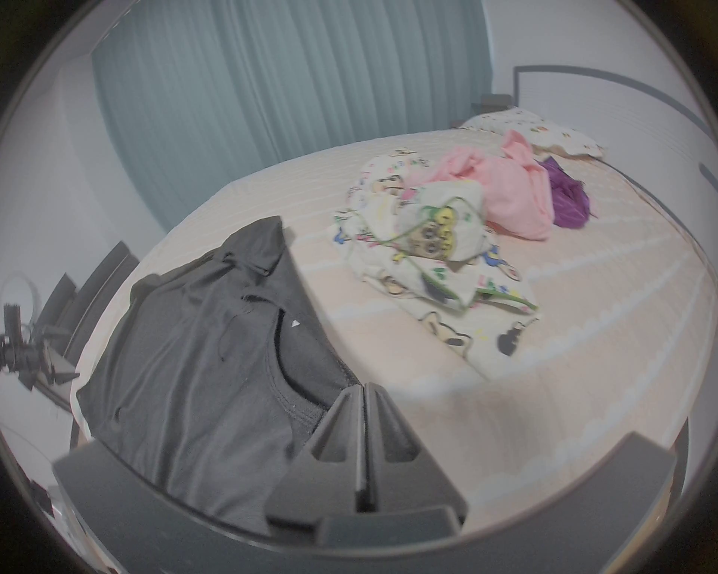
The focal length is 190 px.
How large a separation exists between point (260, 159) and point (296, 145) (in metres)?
0.318

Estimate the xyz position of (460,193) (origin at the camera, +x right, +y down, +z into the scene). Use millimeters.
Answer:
(79, -73, 130)

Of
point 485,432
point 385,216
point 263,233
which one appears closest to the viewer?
point 485,432

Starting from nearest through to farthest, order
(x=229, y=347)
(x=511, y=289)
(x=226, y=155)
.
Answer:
(x=511, y=289) → (x=229, y=347) → (x=226, y=155)

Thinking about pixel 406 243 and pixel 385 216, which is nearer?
pixel 406 243

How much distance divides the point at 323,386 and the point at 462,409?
94 mm

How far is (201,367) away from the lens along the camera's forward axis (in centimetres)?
15.0

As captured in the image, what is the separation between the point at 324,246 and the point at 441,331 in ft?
0.606

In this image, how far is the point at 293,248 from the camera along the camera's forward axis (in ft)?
0.894

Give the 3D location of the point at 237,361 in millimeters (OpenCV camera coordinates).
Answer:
(-107, 65, 149)

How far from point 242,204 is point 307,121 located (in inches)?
42.26

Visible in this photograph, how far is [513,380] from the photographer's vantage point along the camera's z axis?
0.107 metres

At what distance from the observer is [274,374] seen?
0.130 metres

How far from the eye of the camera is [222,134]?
1.051 metres

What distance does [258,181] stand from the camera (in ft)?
2.507

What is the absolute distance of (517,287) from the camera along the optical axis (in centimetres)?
12.9

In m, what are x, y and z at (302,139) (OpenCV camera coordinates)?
(-0.412, -1.088, 1.181)

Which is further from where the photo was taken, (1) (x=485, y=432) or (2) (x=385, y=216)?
(2) (x=385, y=216)

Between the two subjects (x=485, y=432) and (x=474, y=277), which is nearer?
(x=485, y=432)

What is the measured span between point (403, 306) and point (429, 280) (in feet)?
0.138

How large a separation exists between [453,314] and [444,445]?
0.093m

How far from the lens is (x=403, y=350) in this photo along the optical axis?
0.145 meters

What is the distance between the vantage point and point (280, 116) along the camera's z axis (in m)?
1.032
